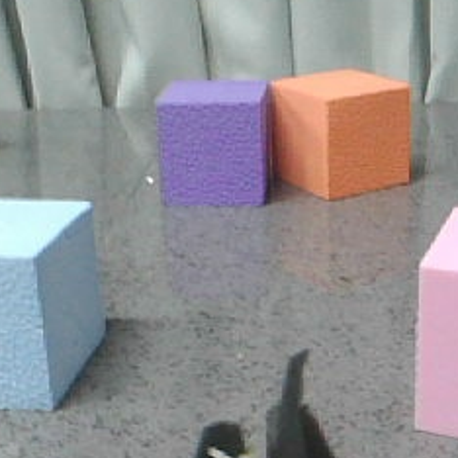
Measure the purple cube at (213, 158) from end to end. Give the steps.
Actual size ≈ 7.4 cm
Edges: (213, 81), (213, 204)
Apparent size = 204 - 81 = 123 px
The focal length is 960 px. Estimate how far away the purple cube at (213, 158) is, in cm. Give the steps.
Distance = focal length · actual size / apparent size = 960 · 7.4 / 123 = 57.8 cm
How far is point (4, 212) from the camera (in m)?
0.369
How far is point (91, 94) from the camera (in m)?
0.793
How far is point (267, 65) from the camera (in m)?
0.771
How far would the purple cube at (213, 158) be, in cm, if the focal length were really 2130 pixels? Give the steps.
Distance = focal length · actual size / apparent size = 2130 · 7.4 / 123 = 128.1 cm
